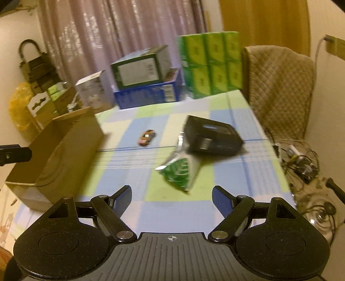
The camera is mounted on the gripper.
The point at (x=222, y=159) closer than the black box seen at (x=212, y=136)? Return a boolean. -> False
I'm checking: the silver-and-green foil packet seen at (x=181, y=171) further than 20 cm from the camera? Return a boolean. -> True
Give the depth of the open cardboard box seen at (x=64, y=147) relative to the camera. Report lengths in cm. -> 34.5 cm
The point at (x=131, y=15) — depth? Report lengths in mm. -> 1116 mm
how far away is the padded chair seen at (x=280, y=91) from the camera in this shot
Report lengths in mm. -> 641 mm
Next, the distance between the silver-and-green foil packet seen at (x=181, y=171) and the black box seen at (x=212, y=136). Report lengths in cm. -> 9.8 cm
